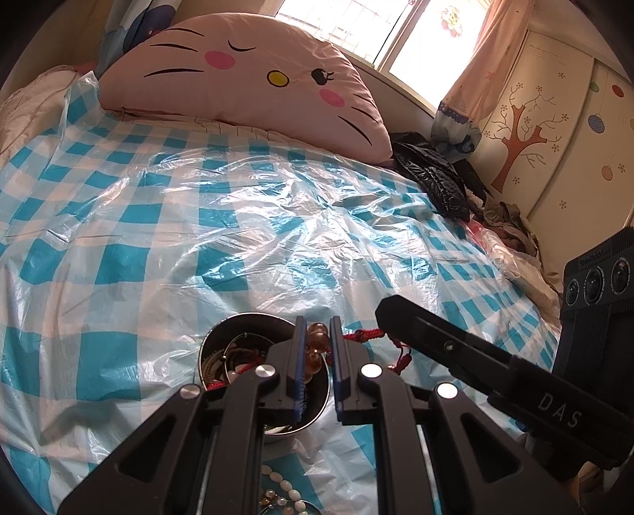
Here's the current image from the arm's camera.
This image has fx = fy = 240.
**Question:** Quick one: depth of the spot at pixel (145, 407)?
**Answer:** Around 11.5 centimetres.

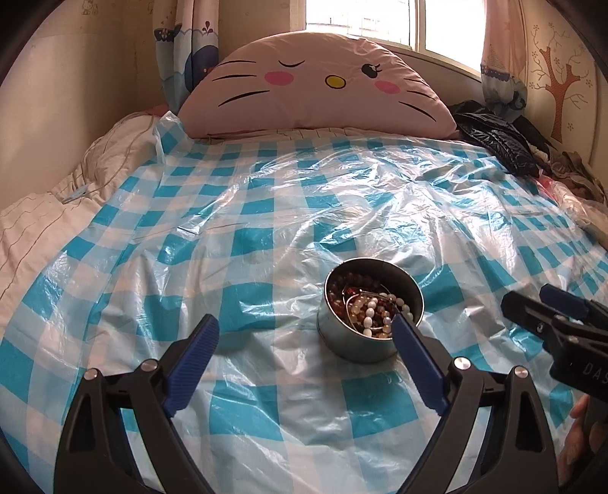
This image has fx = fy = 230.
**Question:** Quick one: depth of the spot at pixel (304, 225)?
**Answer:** Around 32.2 centimetres.

